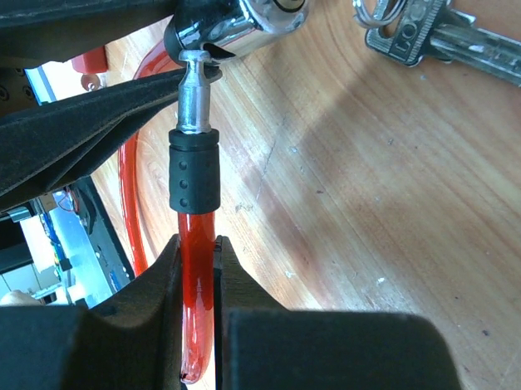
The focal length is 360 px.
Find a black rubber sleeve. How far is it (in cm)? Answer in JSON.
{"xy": [194, 178], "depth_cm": 11.0}
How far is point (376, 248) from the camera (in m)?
0.113
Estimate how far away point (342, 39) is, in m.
0.100
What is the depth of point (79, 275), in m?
0.843
